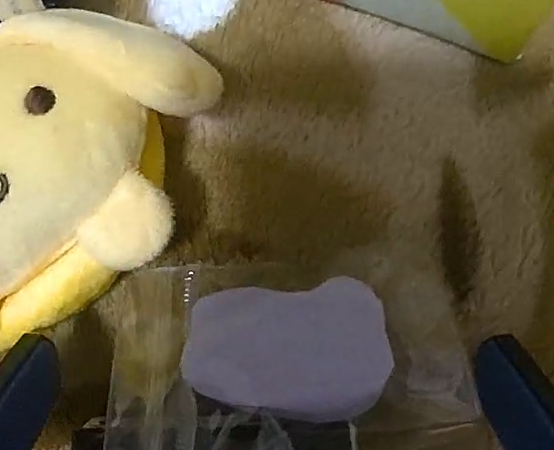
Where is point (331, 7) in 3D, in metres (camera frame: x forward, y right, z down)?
(0.130, 0.015, -0.058)

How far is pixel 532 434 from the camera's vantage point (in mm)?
80

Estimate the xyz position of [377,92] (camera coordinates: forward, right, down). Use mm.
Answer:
(125, 26, -33)

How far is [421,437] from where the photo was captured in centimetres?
11.0

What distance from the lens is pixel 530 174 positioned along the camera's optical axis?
11.7cm

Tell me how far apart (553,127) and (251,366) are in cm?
9.4

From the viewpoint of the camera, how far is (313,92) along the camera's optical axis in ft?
0.417

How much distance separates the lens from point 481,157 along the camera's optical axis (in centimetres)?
12.0

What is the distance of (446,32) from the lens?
0.388 feet

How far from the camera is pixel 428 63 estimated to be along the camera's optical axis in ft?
0.410

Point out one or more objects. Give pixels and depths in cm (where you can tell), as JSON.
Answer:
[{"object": "yellow dog plush", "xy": [21, 175], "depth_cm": 9.1}, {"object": "clear bag", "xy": [271, 392]}]

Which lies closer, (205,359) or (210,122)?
(205,359)

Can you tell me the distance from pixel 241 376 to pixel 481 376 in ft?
0.169

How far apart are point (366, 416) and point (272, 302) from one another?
33 millimetres

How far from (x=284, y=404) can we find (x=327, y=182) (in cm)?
5.4

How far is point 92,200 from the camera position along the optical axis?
9.7 centimetres
